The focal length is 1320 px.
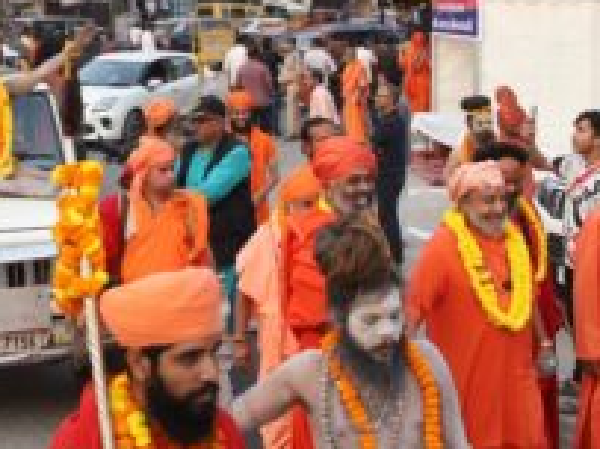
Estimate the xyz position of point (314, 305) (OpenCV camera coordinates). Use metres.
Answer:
(0.05, 0.33, 5.51)

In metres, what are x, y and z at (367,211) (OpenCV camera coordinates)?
(0.27, -0.06, 5.50)

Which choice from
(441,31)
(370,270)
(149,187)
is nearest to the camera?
(370,270)

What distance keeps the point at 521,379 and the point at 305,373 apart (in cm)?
178

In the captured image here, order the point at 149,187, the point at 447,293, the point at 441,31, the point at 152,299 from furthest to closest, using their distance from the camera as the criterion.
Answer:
the point at 441,31 → the point at 149,187 → the point at 447,293 → the point at 152,299

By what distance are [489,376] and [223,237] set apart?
9.12 feet

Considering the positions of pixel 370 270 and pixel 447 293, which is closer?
pixel 370 270

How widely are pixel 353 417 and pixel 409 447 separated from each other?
0.58 ft

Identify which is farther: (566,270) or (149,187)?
(566,270)

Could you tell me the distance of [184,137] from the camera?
787cm

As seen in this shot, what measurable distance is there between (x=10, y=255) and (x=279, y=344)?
6.56 ft

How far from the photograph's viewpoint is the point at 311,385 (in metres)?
3.66

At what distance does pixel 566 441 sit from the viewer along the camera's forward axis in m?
7.34

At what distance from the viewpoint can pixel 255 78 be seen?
55.7ft

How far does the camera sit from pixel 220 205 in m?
7.65

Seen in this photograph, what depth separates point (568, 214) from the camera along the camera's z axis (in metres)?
8.82

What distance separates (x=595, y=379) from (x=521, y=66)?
10.7m

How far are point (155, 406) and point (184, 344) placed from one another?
18 cm

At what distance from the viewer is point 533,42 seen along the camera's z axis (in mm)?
15903

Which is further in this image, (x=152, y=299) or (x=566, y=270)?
(x=566, y=270)

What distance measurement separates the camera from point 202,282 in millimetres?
3085

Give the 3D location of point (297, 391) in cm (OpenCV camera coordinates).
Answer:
(-1, 45, 367)

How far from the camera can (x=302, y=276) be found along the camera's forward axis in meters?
5.55
